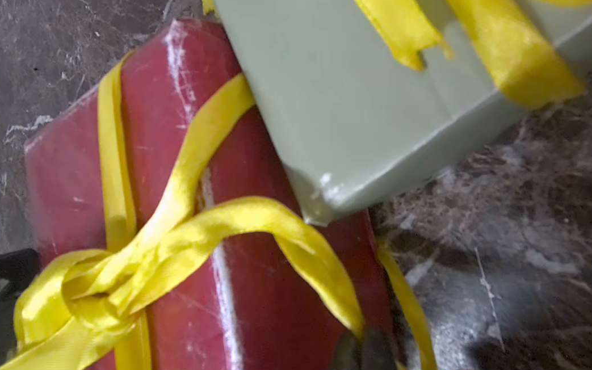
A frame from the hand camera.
- I need the actual distance from the spot at pixel (x=302, y=40) to the spot at pixel (x=522, y=93), not the on-screen one. (Unit: centimeters) Answer in JSON.
- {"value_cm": 5.7}
- Depth of the spot at pixel (x=260, y=151) from the viewer? (Unit: centimeters) Answer in JSON.
- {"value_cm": 12.0}
- How far back from the lens is the spot at pixel (x=87, y=70)? (Unit: centimeters) Answer in JSON.
- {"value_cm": 33.5}
- At what distance from the camera does the spot at pixel (x=302, y=40) appear? (Unit: centimeters) Answer in JSON.
- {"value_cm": 10.0}
